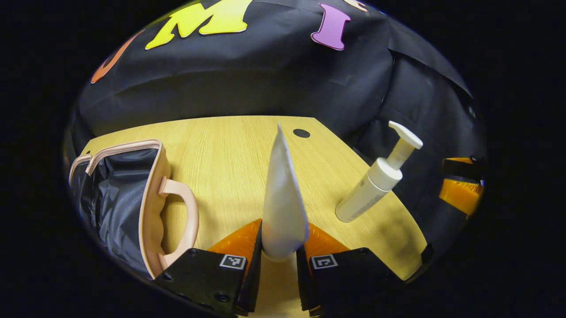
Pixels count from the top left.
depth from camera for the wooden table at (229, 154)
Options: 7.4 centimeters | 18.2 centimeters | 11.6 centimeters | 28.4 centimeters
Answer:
28.4 centimeters
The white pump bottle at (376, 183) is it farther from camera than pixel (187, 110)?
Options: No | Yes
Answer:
No
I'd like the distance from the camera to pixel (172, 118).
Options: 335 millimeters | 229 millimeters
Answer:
335 millimeters
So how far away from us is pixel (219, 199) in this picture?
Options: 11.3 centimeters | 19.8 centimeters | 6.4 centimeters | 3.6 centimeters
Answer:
19.8 centimeters
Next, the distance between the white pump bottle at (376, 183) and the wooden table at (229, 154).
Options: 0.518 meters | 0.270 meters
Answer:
0.270 meters
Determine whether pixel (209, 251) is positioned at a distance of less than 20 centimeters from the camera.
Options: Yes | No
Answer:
Yes
